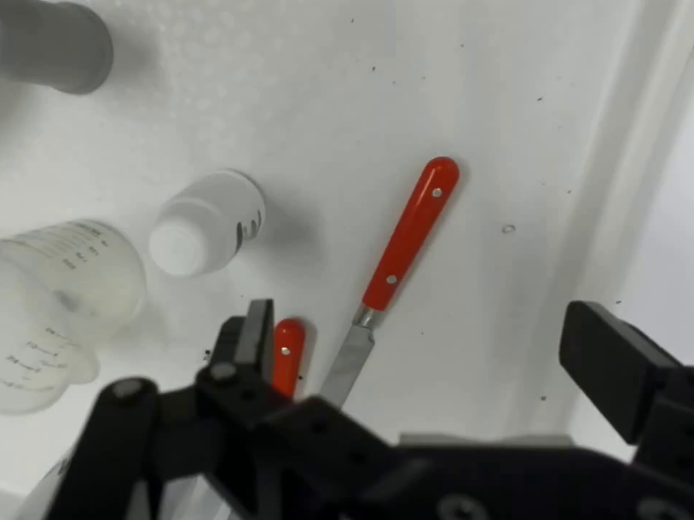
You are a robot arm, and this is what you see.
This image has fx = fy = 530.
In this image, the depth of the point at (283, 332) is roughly 0.302 meters.
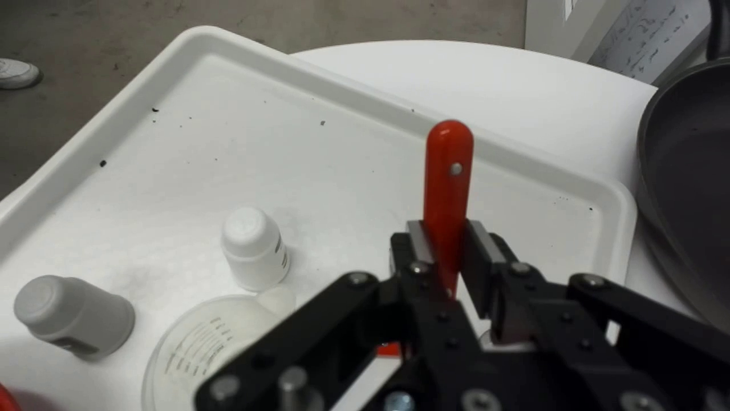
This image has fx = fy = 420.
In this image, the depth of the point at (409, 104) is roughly 0.382 meters.
